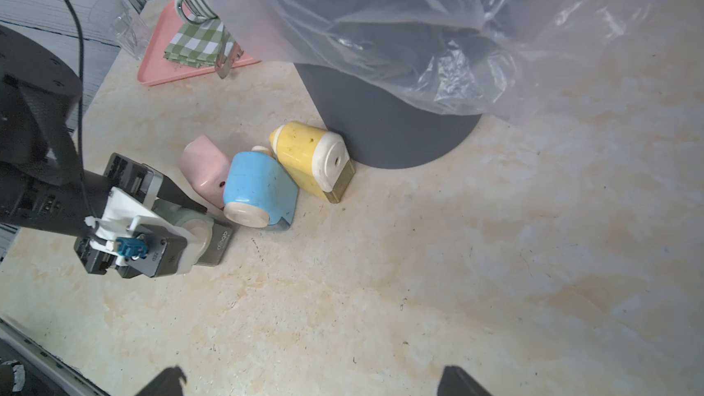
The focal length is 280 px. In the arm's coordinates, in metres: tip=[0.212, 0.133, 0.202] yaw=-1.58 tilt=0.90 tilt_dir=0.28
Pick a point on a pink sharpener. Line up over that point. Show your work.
Pink sharpener: at (205, 165)
Spot straight below the gripper: (383, 350)
Offset right in the picture: about -0.174 m
Offset up in the picture: about 0.178 m
Picture right, in the arm's axes = (cos(yaw), sin(yaw)) = (cos(-1.58), sin(-1.58)) = (-0.009, -1.000)
Picture up, in the arm's axes = (-sin(yaw), cos(yaw)) = (1.000, -0.009)
Move = offset right * picture right + offset up * picture up = -0.174 * (-0.009, -1.000) + 0.178 * (1.000, -0.009) = (0.180, 0.172) m
Target = tip + move = (0.212, 0.133) + (0.180, 0.172) = (0.392, 0.305) m
Length of the move = sqrt(0.180^2 + 0.172^2) = 0.249 m
Lined up already (within 0.02 m)? 0.249 >= 0.02, so no
